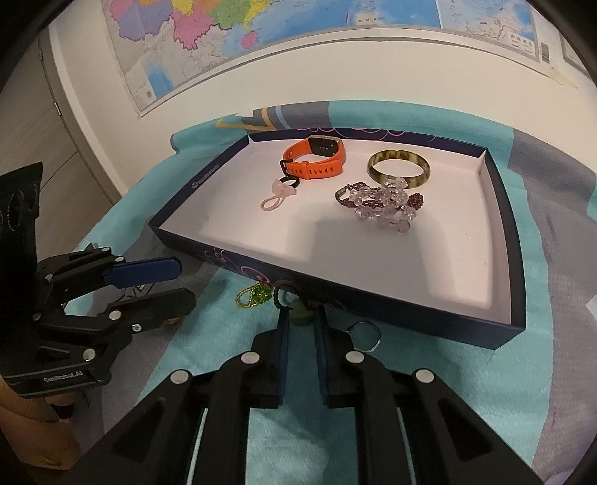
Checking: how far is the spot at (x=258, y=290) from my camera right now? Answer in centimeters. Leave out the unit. 15.1
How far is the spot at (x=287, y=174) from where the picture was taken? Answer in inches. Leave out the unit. 9.0
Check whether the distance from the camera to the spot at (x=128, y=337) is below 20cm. Yep.
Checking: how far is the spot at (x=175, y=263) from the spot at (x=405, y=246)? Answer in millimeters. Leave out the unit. 161
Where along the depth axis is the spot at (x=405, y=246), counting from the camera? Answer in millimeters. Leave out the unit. 143
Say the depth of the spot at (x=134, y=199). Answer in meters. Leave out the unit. 0.341
